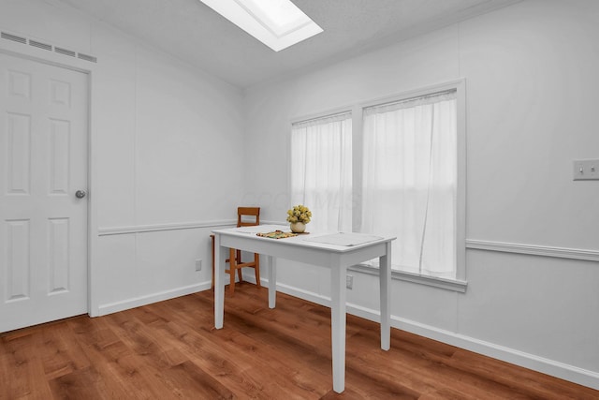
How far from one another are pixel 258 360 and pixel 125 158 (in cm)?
219

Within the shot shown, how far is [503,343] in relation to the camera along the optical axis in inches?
78.1

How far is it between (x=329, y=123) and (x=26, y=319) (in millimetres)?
3124

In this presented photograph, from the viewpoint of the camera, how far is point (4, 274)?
228cm

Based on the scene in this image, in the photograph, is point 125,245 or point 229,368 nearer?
point 229,368

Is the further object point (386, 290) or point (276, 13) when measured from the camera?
point (276, 13)

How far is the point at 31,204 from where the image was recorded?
93.7 inches

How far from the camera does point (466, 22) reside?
7.00 ft

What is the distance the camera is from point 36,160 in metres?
2.40

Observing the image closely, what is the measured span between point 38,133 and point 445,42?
3.31m

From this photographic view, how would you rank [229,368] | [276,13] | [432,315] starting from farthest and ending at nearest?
[276,13]
[432,315]
[229,368]

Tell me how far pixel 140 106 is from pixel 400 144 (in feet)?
8.22

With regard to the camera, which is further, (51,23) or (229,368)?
(51,23)

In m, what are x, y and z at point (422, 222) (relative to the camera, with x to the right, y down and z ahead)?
(0.99, 0.18, 2.37)

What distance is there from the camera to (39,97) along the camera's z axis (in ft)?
7.88

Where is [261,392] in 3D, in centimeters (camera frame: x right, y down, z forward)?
(-21, 108, 165)

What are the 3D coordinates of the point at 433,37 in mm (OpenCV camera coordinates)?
(1044, -1265, 2281)

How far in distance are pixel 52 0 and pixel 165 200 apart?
188 cm

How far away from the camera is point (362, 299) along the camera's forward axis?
270 centimetres

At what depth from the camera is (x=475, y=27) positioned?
6.87 feet

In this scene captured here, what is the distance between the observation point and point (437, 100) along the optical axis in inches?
90.0

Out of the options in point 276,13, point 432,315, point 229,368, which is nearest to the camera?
point 229,368

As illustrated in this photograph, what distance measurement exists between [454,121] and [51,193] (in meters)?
3.32
